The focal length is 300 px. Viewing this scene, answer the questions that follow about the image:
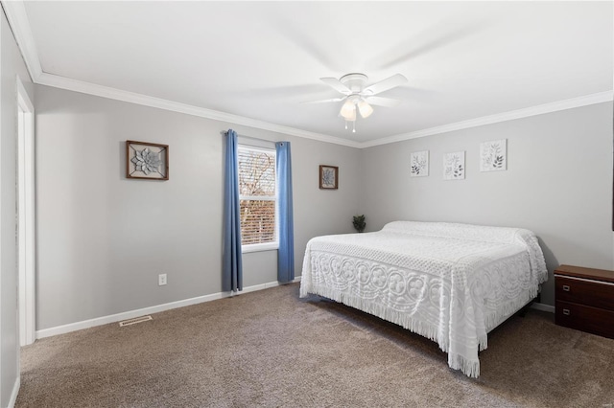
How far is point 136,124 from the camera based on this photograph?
10.4 feet

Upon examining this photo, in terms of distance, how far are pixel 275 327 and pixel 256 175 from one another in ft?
6.98

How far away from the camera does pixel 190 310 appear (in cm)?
334

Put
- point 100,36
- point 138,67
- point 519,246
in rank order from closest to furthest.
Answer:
1. point 100,36
2. point 138,67
3. point 519,246

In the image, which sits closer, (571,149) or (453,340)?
(453,340)

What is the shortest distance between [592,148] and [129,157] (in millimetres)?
4819

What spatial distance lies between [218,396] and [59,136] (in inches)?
106

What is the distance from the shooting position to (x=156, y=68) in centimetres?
252

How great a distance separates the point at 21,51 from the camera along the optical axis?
2.12m

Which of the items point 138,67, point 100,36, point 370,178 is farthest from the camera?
point 370,178

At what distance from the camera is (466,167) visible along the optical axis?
4039 mm

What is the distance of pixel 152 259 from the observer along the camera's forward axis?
327 centimetres

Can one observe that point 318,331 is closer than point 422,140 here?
Yes

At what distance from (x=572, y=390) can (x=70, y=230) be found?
415cm

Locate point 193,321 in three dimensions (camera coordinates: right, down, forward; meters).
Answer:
(-1.16, 1.20, 3.05)

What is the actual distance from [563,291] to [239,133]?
3.98 meters

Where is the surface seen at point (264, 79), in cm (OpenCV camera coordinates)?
(-39, -114, 271)

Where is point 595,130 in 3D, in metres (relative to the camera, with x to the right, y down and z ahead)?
(2.99, -0.76, 3.09)

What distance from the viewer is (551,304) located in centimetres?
337

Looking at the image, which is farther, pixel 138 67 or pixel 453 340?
pixel 138 67

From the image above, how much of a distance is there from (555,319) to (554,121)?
2.12 metres

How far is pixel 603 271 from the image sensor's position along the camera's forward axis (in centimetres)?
291

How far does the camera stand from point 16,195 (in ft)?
6.22
